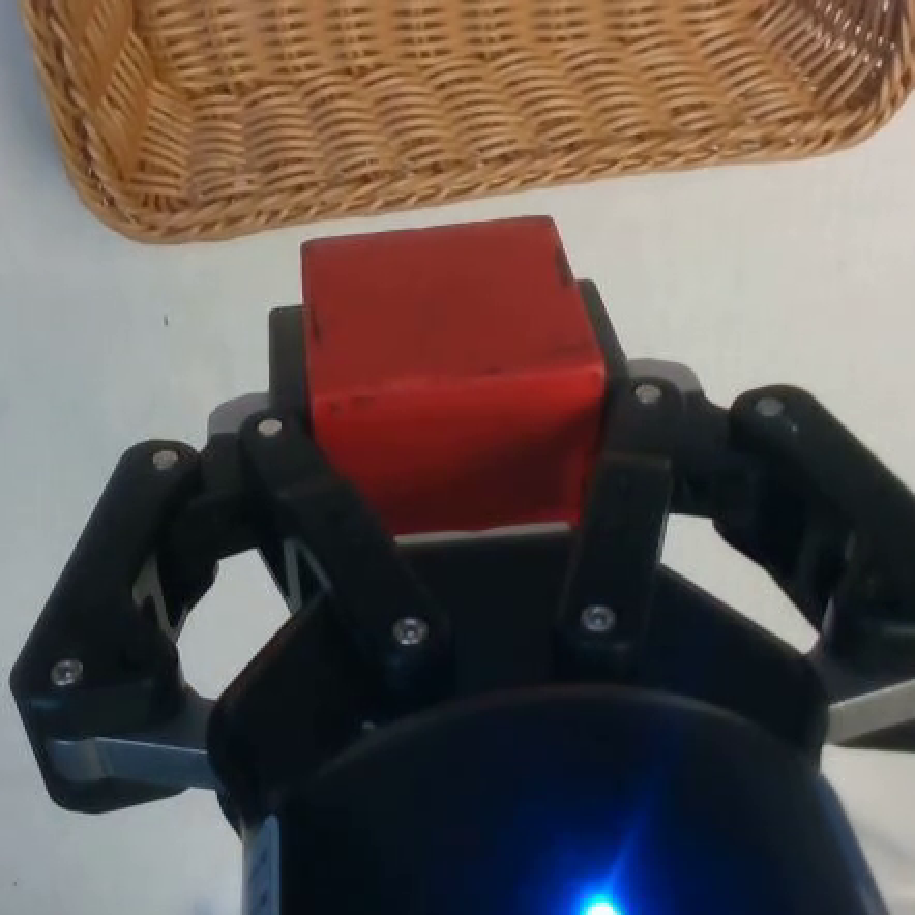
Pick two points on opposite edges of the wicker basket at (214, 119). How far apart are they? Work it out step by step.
Actual span ~ 28.6 cm
Edges: (54, 120), (884, 120)
Apparent span = 884 - 54 = 830 px
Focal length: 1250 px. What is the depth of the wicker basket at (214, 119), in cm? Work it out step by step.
Depth = focal length * actual span / apparent span = 1250 * 28.6 / 830 = 43.1 cm
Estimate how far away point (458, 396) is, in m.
0.178
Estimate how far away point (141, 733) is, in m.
0.153
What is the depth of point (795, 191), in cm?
54.2
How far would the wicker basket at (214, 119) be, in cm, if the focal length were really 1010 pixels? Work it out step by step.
Depth = focal length * actual span / apparent span = 1010 * 28.6 / 830 = 34.8 cm
